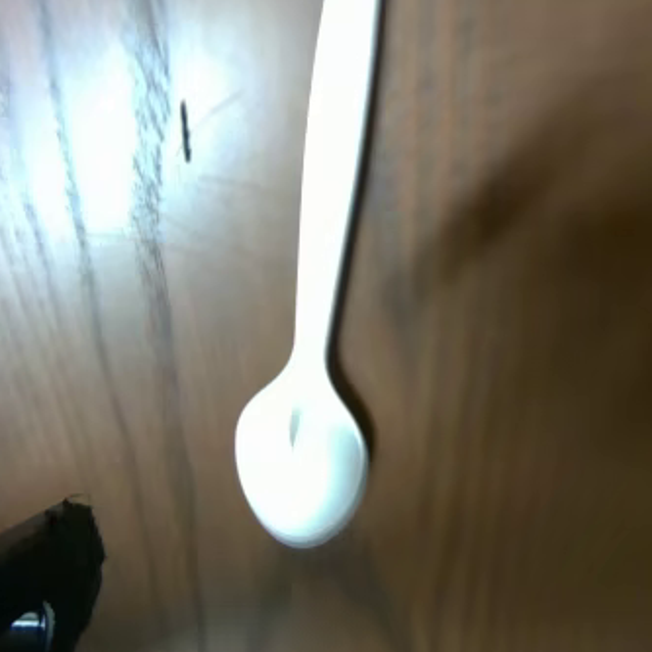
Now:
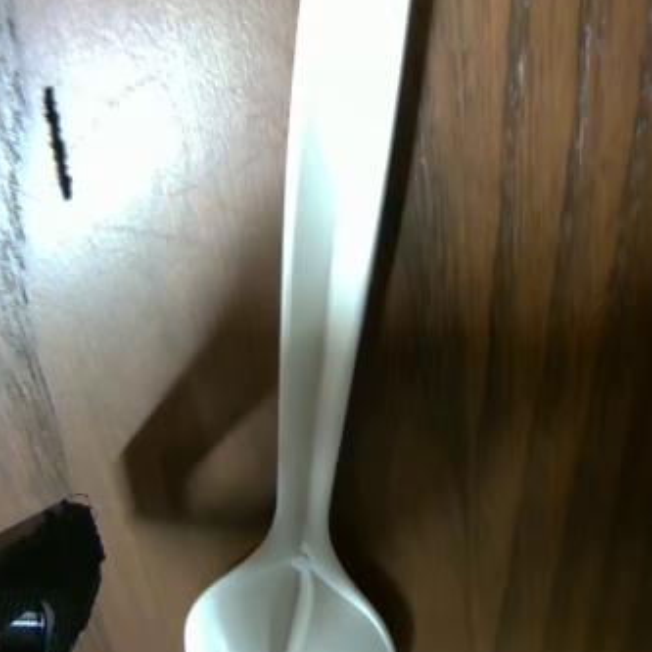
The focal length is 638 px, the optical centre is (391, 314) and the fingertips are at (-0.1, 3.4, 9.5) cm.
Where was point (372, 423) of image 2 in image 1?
[350, 294]
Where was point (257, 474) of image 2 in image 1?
[280, 326]
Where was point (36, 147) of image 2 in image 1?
[173, 132]
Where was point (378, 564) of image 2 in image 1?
[353, 385]
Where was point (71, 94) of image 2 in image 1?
[194, 104]
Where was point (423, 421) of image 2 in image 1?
[380, 294]
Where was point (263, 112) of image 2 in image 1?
[295, 118]
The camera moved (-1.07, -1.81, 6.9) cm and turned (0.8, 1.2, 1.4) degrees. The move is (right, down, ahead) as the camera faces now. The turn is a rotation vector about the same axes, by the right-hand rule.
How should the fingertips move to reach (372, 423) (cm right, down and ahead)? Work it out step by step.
In image 1: (350, 294)
Lens distortion: small
Corrected for the turn = (350, 294) rotated by (-0.8, -1.2, -1.4) degrees = (336, 304)
Disparity in y = 304 - 423 = -119 px
Pixels from centre = 304 - 314 = -10 px
Depth = (focal length * move down - pixels from centre * move ahead) / disparity = (638 * (-1.81) - (-10) * 6.9) / (-119) = (-1154.78 - (-69)) / (-119) = -1085.78 / (-119) = 9.1 cm
Right of the camera = (x - centre x) * depth / focal length = (372 - 391) * 9.1 / 638 = -0.3 cm
Down from the camera = (y - centre y) * depth / focal length = (423 - 314) * 9.1 / 638 = 1.6 cm
Offset = (right, down, depth) - fingertips = (-0.3, 1.6, 9.1) - (-0.1, 3.4, 9.5) = (-0.2, -1.8, -0.4) cm
If I closed now, would that point be between the fingertips? no
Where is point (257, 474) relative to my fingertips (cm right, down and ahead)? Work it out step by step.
In image 1: (280, 326)
Lens distortion: small
Corrected for the turn = (280, 326) rotated by (-0.8, -1.2, -1.4) degrees = (267, 338)
Disparity in y = 338 - 474 = -136 px
Pixels from centre = 338 - 314 = 24 px
Depth = (focal length * move down - pixels from centre * move ahead) / disparity = (638 * (-1.81) - 24 * 6.9) / (-136) = (-1154.78 - 165.6) / (-136) = -1320.38 / (-136) = 9.7 cm
Right of the camera = (x - centre x) * depth / focal length = (257 - 391) * 9.7 / 638 = -2.0 cm
Down from the camera = (y - centre y) * depth / focal length = (474 - 314) * 9.7 / 638 = 2.4 cm
Offset = (right, down, depth) - fingertips = (-2.0, 2.4, 9.7) - (-0.1, 3.4, 9.5) = (-1.9, -1.0, 0.2) cm
If I closed now, would that point be between the fingertips? maybe
